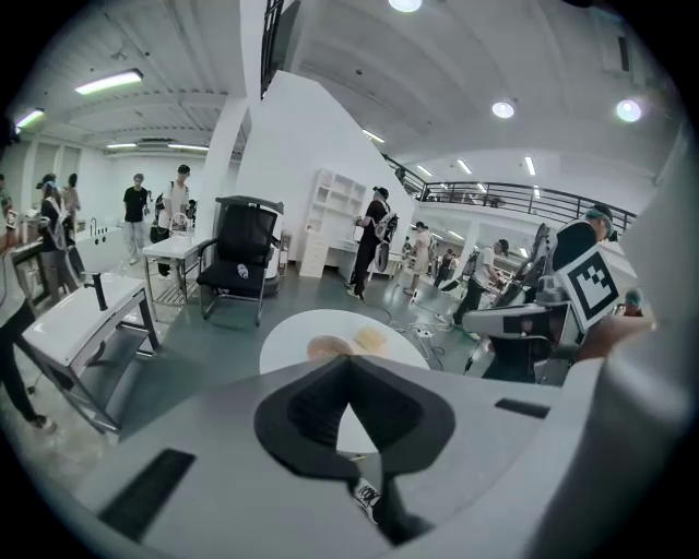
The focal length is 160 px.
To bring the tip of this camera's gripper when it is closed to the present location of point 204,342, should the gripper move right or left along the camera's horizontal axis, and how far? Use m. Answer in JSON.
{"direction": "left", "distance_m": 1.094}

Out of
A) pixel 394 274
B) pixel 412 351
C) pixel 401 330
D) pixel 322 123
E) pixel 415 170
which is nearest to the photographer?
pixel 412 351

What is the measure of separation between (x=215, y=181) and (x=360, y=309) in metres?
2.501

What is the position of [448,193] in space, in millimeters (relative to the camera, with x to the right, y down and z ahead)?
(3807, -3125, 5311)

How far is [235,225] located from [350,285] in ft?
7.139

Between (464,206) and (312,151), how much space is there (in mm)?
4865

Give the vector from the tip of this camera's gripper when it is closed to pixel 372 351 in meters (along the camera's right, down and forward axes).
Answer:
(0.067, 0.174, 0.357)

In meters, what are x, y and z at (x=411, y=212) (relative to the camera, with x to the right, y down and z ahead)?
(1.693, -1.708, 4.097)

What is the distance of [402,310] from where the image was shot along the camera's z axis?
2641mm

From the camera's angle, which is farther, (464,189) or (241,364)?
(464,189)

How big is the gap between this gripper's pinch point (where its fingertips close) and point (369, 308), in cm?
235.6

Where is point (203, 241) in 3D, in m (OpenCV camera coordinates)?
(-1.726, -0.408, 1.577)

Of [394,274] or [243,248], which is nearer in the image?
[243,248]

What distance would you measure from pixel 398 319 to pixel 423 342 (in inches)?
19.98

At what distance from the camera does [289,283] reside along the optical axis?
239.5 cm

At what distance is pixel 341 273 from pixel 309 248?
3.735 ft

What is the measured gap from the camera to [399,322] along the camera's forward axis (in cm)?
221.2

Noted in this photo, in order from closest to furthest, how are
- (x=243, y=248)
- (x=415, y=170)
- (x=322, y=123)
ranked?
(x=243, y=248) → (x=322, y=123) → (x=415, y=170)

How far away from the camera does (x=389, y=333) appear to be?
0.611 m

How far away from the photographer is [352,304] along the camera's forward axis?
7.886ft

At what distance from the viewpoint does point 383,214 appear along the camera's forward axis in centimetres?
213.8

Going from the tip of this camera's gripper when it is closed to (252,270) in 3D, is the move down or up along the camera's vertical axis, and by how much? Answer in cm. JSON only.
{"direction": "up", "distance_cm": 10.4}

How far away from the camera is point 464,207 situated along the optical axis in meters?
4.510

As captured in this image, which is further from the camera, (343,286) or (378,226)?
(343,286)

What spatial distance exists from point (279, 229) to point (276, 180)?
4.770 ft

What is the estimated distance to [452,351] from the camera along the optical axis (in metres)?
1.833

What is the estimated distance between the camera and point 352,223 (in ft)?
10.950
